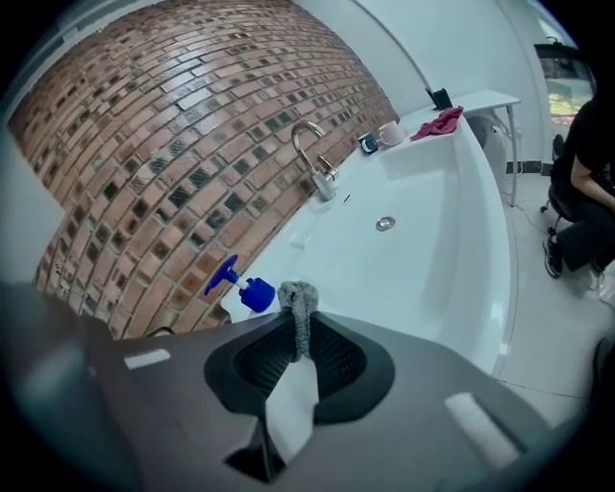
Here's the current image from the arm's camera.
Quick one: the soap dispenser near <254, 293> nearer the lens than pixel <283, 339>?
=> No
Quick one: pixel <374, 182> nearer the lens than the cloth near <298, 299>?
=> No
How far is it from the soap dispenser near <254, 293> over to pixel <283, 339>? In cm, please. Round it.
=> 5 centimetres
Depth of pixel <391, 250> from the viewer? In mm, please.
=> 375 millimetres
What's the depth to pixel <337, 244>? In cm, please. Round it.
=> 43 centimetres
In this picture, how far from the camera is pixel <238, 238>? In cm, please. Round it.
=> 42 centimetres
